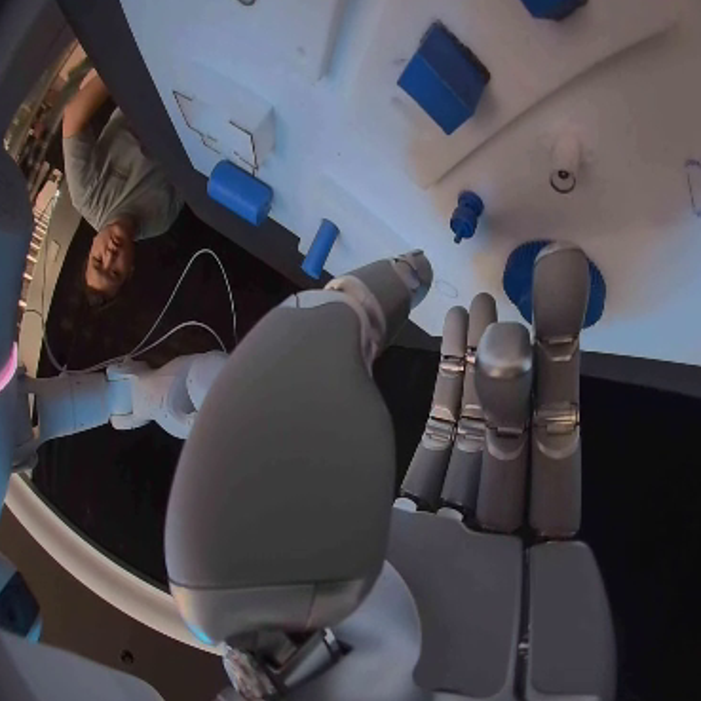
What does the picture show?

A grey robotic hand reaches toward a white board holding several blue parts, while a person in a grey shirt is visible to one side.

Who's closer to the camera, pixel (x=525, y=116) or the small blue peg near (x=466, y=213)?

The nearer one is pixel (x=525, y=116).

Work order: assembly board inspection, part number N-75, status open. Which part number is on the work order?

The part number is N-75.

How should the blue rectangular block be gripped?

Grip it firmly by two opposite flat sides.

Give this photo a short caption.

Robot hand at a work board

Distance from camera to pixel (x=597, y=276): does it exceed 0.05 meters? Return a boolean.

true

Pixel (x=477, y=209) is how far from the camera? Answer in metres.

Maybe 0.117 meters.

